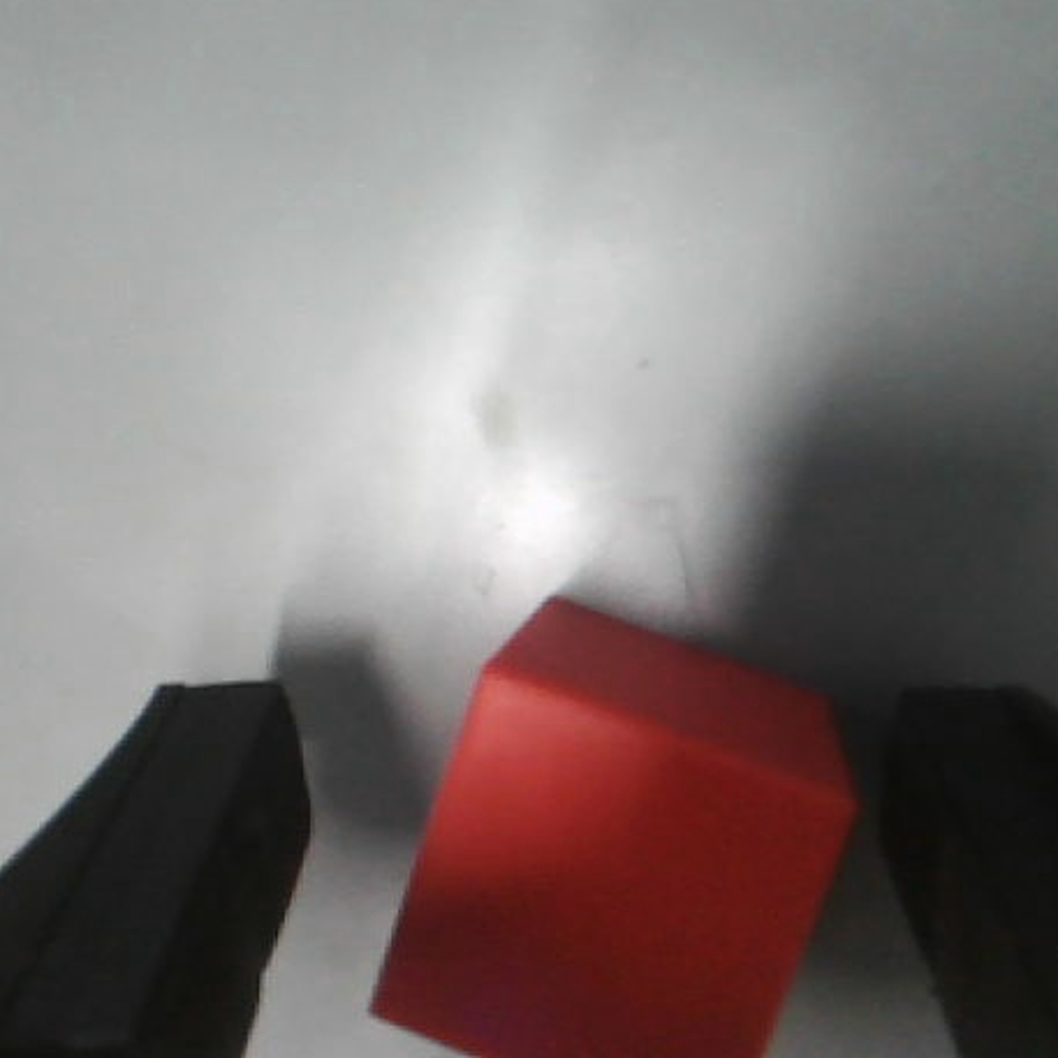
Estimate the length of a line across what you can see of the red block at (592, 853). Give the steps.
Real span: about 3.4 cm
Edge pixels: (439, 798), (807, 932)
Apparent span = sqrt((807 - 439)^2 + (932 - 798)^2) = 392 px
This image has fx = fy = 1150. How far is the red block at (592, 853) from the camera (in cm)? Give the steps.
Depth = focal length * real span / apparent span = 1150 * 3.4 / 392 = 10.0 cm
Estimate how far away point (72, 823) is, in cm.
9.3
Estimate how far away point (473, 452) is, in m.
0.142
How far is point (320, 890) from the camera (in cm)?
14.7
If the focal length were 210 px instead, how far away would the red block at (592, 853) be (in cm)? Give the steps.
Depth = focal length * real span / apparent span = 210 * 3.4 / 392 = 1.8 cm
